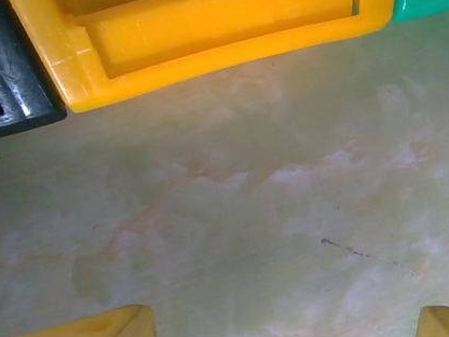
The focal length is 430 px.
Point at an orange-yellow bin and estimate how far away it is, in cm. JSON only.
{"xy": [116, 36], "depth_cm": 12.7}
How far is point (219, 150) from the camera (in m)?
0.17
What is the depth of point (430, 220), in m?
0.18
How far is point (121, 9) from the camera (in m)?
0.13
